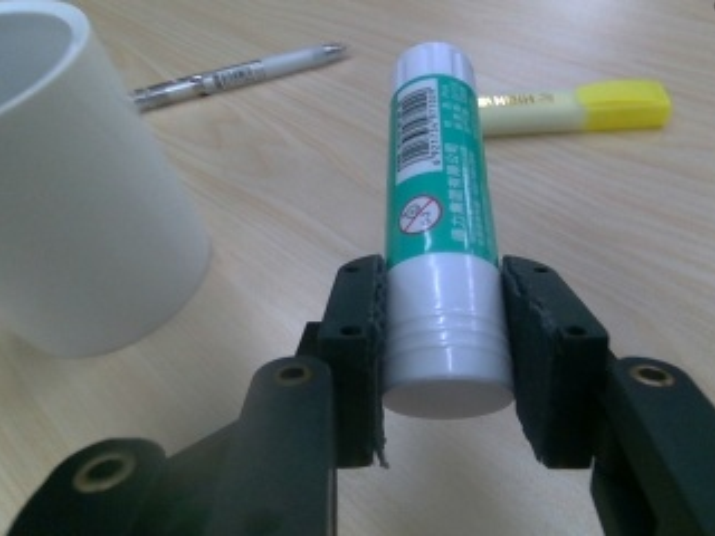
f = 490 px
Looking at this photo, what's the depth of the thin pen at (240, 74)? about 295 mm
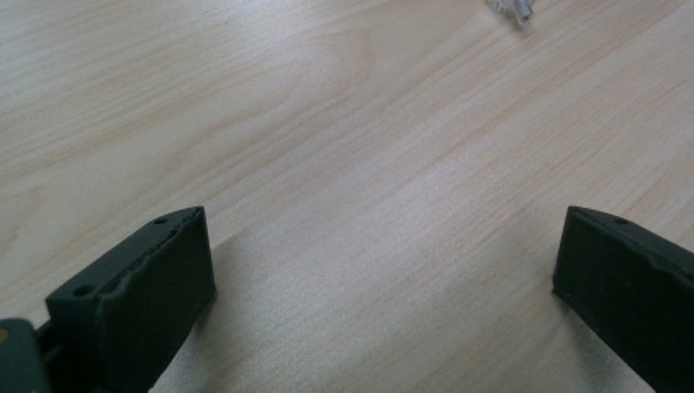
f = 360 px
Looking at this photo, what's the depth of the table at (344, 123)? about 124 mm
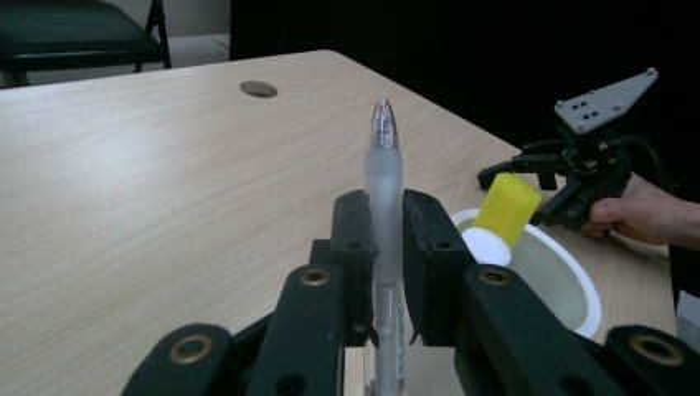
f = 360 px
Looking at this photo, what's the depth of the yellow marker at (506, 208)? about 178 mm
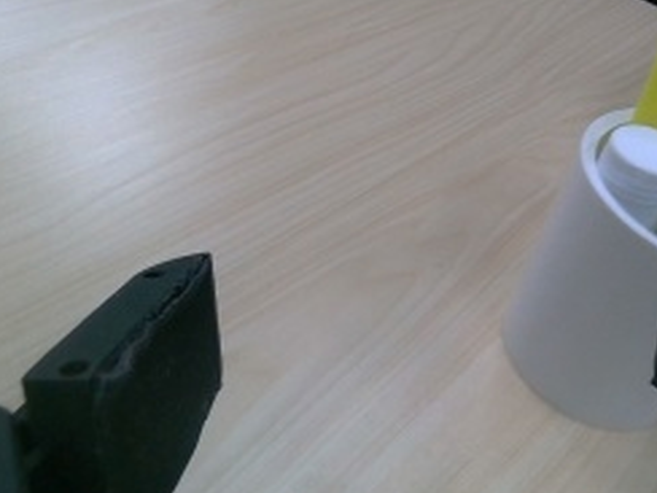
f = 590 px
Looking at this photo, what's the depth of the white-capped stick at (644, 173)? about 170 mm
